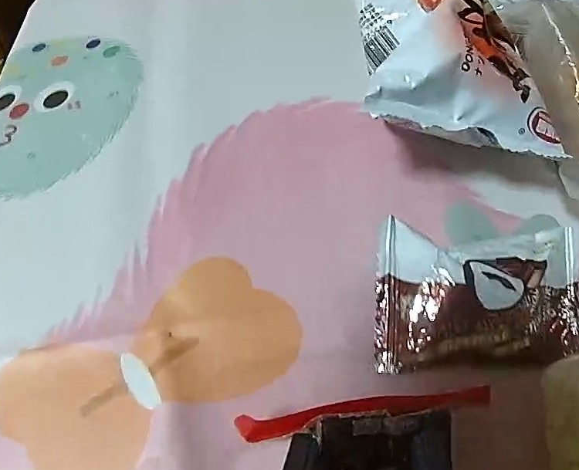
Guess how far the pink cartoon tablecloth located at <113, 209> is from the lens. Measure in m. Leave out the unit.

0.179

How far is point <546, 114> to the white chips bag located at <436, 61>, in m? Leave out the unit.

0.056

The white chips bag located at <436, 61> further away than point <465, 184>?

No.

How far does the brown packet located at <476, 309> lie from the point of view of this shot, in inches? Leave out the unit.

5.6

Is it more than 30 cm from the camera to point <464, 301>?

No.

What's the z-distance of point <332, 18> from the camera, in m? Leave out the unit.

0.252

